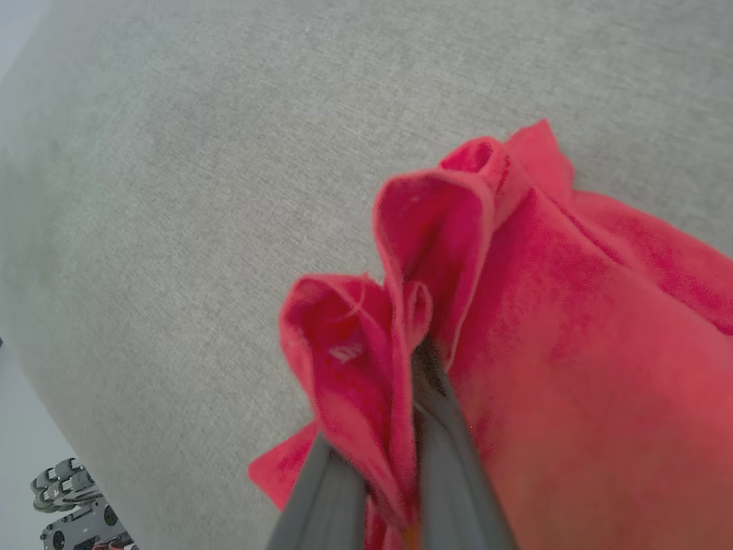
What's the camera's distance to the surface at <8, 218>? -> The depth is 29.7 cm.
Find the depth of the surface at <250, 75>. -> That's 21.2 cm.
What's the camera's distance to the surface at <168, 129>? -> 22.7 cm from the camera.
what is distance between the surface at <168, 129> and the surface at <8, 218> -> approx 18.3 cm
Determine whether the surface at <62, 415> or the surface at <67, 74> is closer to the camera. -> It's the surface at <62, 415>.
